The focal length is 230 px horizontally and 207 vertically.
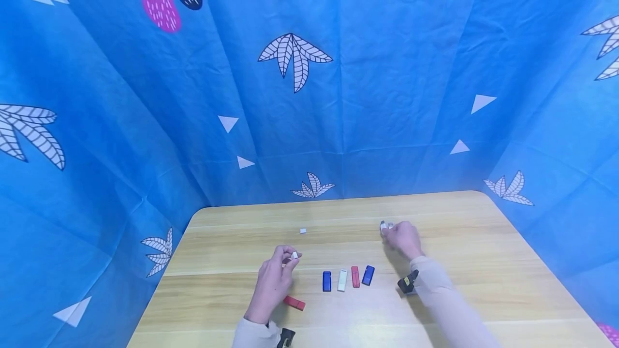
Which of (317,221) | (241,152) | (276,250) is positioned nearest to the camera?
(276,250)

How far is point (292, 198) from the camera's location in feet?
2.623

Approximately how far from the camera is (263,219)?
77.1cm

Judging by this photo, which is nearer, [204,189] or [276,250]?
[276,250]

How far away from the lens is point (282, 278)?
447mm

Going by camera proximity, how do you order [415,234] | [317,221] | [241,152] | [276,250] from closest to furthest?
[276,250] < [415,234] < [241,152] < [317,221]

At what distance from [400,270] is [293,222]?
0.345 metres

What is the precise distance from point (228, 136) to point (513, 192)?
2.817 ft

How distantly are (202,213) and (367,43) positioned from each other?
755mm

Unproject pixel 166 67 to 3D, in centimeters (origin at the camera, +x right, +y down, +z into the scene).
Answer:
(-31.9, -25.7, 49.4)

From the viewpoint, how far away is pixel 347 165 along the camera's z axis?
69.2 cm

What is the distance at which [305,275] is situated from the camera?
0.604 meters

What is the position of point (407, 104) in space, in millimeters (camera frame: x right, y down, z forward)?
(231, -188, 558)

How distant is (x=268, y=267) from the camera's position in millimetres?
444

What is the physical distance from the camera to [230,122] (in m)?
0.586

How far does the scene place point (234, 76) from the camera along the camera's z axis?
0.507 m

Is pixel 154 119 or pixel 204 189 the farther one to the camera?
pixel 204 189

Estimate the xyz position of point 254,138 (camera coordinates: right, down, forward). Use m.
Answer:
(-0.160, -0.108, 0.622)

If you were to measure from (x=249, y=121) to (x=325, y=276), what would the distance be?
1.603 ft

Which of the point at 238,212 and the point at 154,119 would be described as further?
the point at 238,212

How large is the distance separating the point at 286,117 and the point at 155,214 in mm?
474

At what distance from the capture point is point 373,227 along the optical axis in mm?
702

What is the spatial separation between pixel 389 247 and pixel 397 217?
0.134m
